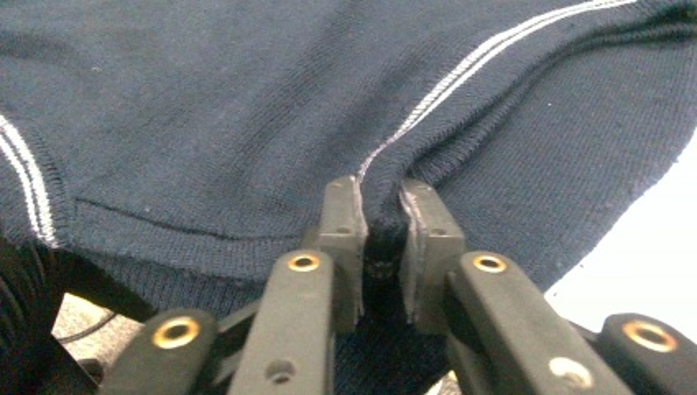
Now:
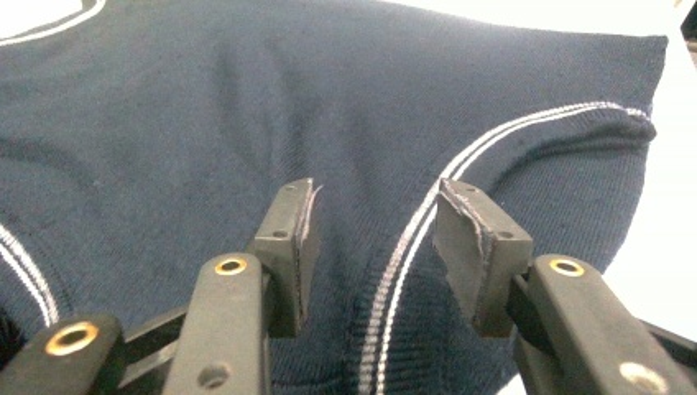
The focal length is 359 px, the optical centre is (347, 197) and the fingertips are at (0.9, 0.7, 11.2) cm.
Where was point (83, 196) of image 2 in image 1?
[80, 84]
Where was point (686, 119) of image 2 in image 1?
out of view
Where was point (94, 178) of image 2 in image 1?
[92, 64]
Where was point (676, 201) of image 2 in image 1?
out of view
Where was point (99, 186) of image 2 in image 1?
[97, 71]
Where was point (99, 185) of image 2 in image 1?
[97, 69]
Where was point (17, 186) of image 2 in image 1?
[13, 79]
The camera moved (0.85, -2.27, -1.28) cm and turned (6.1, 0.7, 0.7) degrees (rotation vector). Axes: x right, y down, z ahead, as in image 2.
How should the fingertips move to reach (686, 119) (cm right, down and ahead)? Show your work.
Same point in image 1: out of view, so can't triangulate
Depth by eye ≈ 20.5 cm
Right of the camera = (x - centre x) × depth / focal length = (686 - 347) × 20.5 / 359 = 19.4 cm
Down from the camera = (y - centre y) × depth / focal length = (119 - 197) × 20.5 / 359 = -4.5 cm
Offset = (right, down, depth) - fingertips = (19.4, -4.5, 20.5) - (0.9, 0.7, 11.2) = (18.5, -5.2, 9.3) cm
Is that point where the fingertips would close? no
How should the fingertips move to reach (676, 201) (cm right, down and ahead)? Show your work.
Same point in image 1: out of view, so can't triangulate
Depth by eye ≈ 16.5 cm
Right of the camera ≈ 15.3 cm
Down from the camera ≈ 0.2 cm
Offset = (right, down, depth) - fingertips = (15.3, 0.2, 16.5) - (0.9, 0.7, 11.2) = (14.4, -0.5, 5.3) cm
Is that point where the fingertips would close? no
